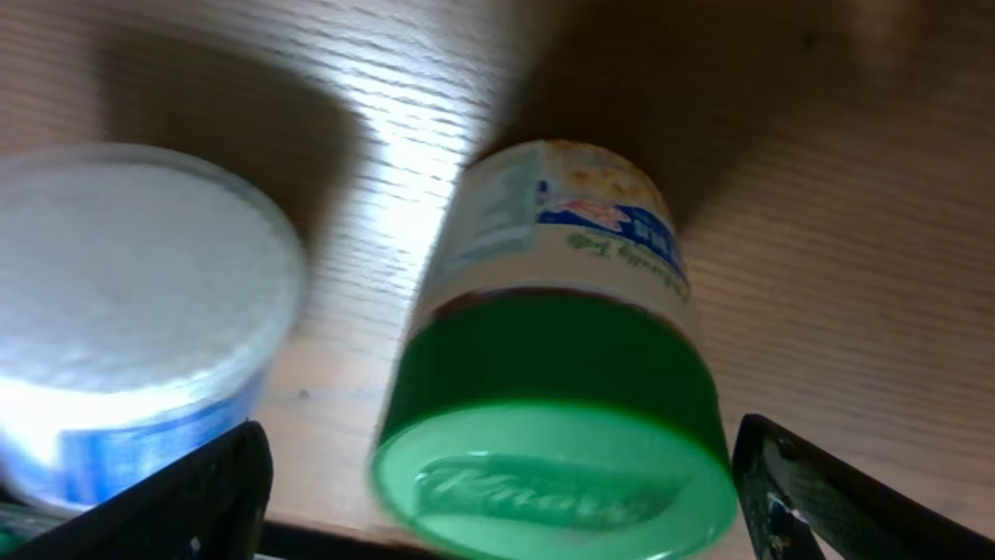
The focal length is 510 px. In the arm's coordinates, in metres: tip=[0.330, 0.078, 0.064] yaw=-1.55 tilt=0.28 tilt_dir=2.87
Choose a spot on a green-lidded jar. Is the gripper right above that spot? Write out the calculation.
Green-lidded jar: pixel (551, 458)
Where the gripper would land: (491, 463)
Gap right in the image ≈ 0.010 m
Gap up in the image ≈ 0.014 m
Image right, in the arm's axes = (cos(yaw), sin(yaw)) = (cos(-1.55), sin(-1.55)) = (0.021, -1.000)
Image up, in the arm's axes = (-sin(yaw), cos(yaw)) = (1.000, 0.021)
Move = gap right × image right + gap up × image up = 0.010 × (0.021, -1.000) + 0.014 × (1.000, 0.021) = (0.014, -0.010) m
New position = tip + move = (0.330, 0.078) + (0.014, -0.010) = (0.344, 0.068) m
Length of the move = √(0.014² + (-0.010)²) = 0.017 m
Lined up (within 0.02 m)? 0.017 < 0.02, so yes
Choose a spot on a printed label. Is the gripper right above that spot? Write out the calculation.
Printed label: pixel (557, 224)
Where the gripper would land: (491, 463)
Gap right in the image ≈ 0.011 m
Gap up in the image ≈ 0.031 m
Image right, in the arm's axes = (cos(yaw), sin(yaw)) = (cos(-1.55), sin(-1.55)) = (0.021, -1.000)
Image up, in the arm's axes = (-sin(yaw), cos(yaw)) = (1.000, 0.021)
Move = gap right × image right + gap up × image up = 0.011 × (0.021, -1.000) + 0.031 × (1.000, 0.021) = (0.031, -0.010) m
New position = tip + move = (0.330, 0.078) + (0.031, -0.010) = (0.361, 0.068) m
Length of the move = √(0.031² + (-0.010)²) = 0.033 m
Lined up (within 0.02 m)? 0.033 ≥ 0.02, so no
